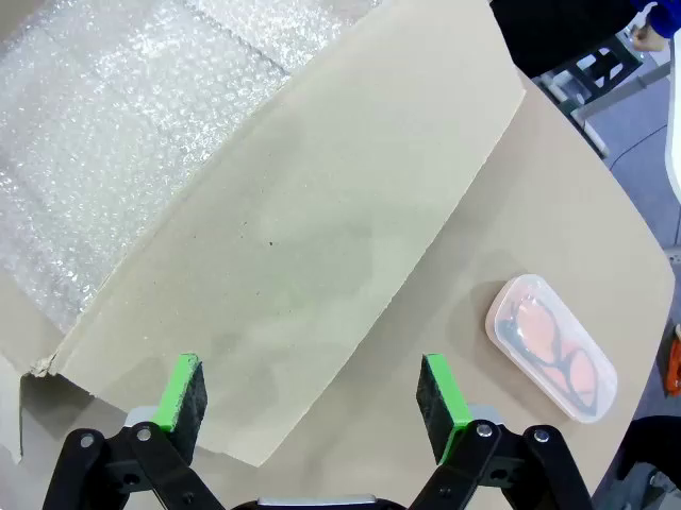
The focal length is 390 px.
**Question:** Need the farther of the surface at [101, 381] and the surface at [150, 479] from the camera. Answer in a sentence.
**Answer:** Between the surface at [101, 381] and the surface at [150, 479], the more distant from the lens is the surface at [101, 381].

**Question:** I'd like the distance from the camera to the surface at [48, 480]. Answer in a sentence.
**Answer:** As far as I can tell, the surface at [48, 480] is 184 mm from the camera.

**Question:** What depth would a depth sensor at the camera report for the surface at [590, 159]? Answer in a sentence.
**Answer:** The surface at [590, 159] sits 333 mm from the camera.

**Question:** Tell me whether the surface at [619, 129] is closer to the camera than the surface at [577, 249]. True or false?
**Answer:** False

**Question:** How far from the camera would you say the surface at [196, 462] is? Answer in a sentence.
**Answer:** The surface at [196, 462] appears at a camera distance of 217 mm.

